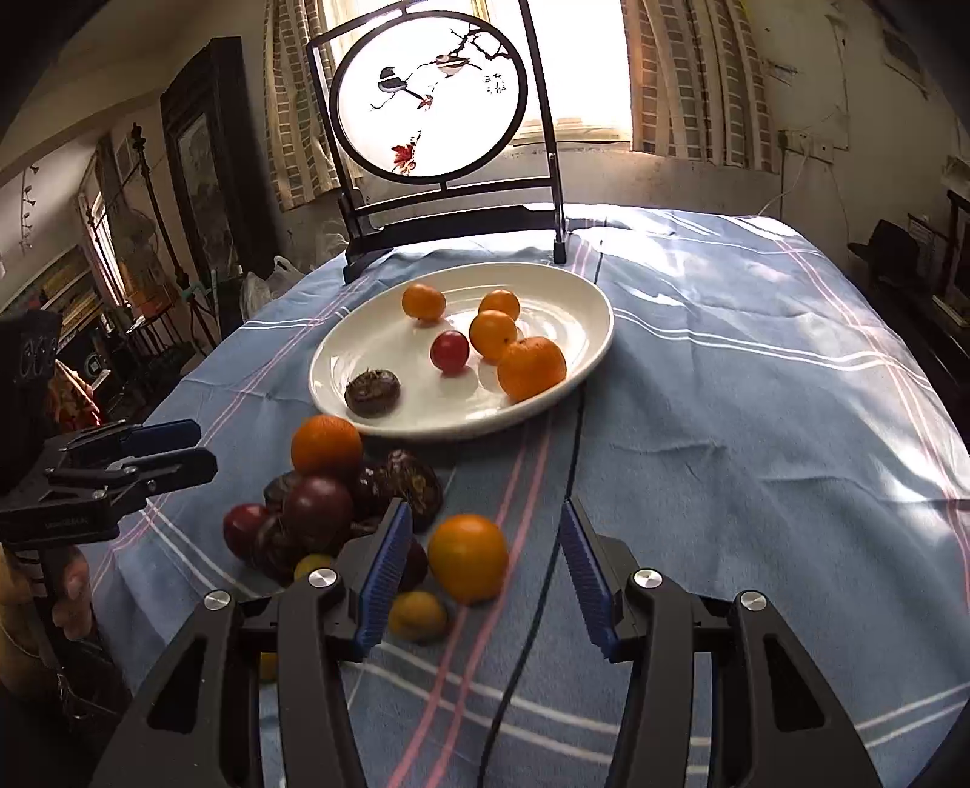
1. How far off is the dark wrinkled passion fruit from whoever took this picture?
260 mm
2. How far off is the red cherry tomato from whoever took this picture?
286 mm
3. How far off is the round painted screen from whoever took this picture?
396 mm
4. How far off is the white oval plate from whoever took this picture?
311 mm
5. How far off is the orange from whoever took this picture?
150 mm
6. Across, is the red cherry tomato bigger than 80 mm?
No
